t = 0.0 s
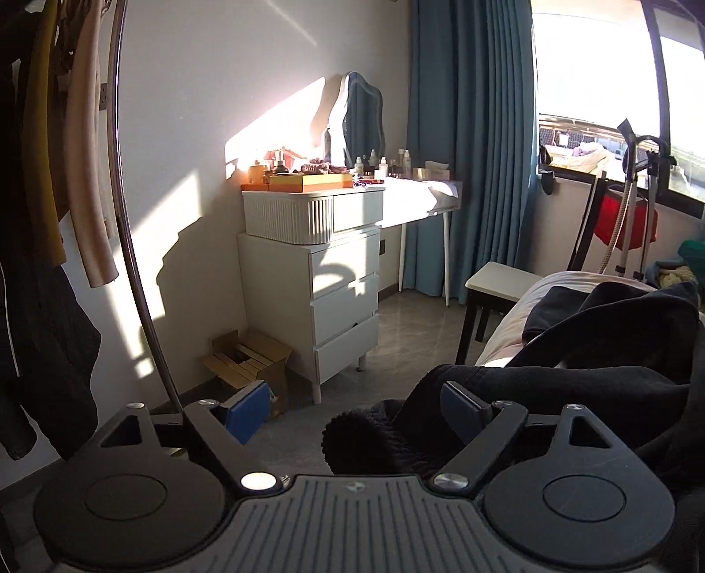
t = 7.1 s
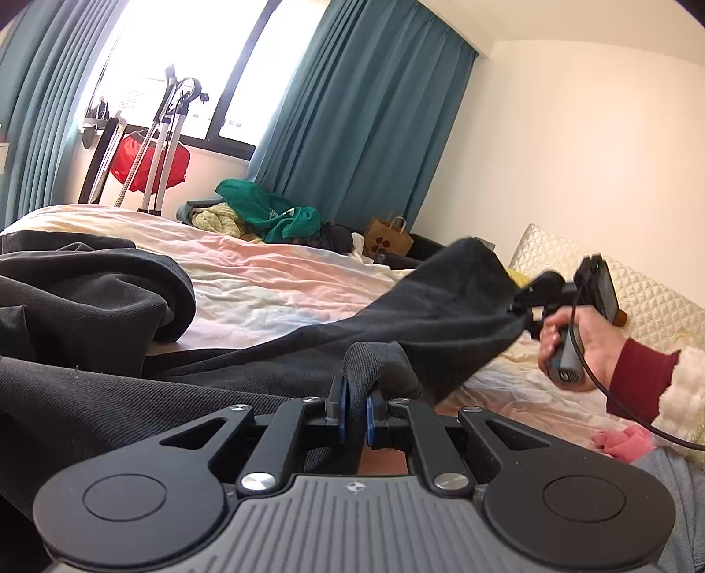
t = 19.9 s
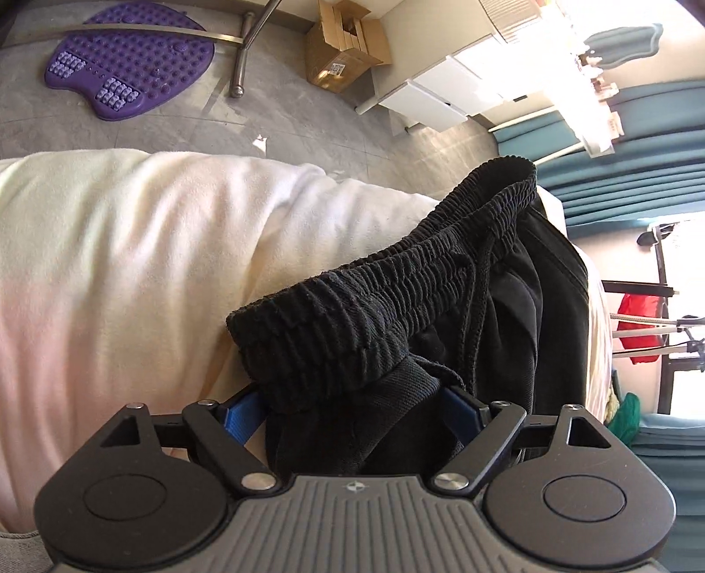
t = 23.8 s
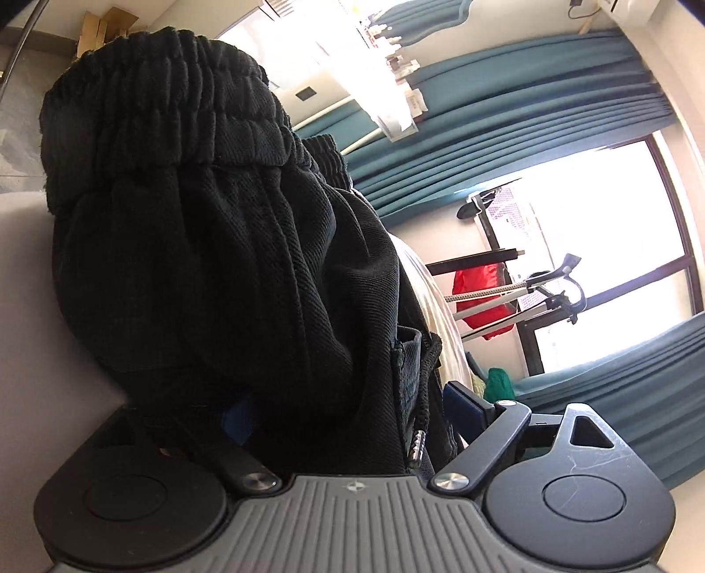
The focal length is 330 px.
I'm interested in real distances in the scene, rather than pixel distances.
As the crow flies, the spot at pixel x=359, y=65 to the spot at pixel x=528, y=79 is 4.0 feet.
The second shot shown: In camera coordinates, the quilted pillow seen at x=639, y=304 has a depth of 3.7 feet.
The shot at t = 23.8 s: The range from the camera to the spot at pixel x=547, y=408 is 5.3 feet.
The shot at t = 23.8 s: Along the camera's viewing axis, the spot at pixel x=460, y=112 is 5.1 feet out.
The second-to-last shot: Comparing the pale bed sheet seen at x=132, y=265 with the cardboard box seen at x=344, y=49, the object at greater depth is the cardboard box.
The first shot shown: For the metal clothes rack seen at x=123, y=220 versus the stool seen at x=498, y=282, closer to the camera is the metal clothes rack.
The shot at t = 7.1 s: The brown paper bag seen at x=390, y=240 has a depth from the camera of 6.8 feet.
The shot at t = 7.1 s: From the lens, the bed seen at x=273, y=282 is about 2.0 feet away.
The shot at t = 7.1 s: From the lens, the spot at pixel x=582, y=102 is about 4.5 feet away.
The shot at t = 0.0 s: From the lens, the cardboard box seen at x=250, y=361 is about 4.0 feet away.
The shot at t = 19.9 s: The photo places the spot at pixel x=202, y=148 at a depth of 2.5 feet.
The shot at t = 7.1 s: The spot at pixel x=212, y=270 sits 1.8 feet from the camera.
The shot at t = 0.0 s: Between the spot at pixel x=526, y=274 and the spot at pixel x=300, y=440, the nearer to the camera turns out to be the spot at pixel x=300, y=440.
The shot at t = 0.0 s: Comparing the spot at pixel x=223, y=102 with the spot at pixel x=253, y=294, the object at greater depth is the spot at pixel x=253, y=294.
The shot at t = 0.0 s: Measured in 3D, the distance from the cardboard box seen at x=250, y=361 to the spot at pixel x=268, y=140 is 2.9 feet.
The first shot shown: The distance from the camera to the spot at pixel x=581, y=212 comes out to 4.9 feet.
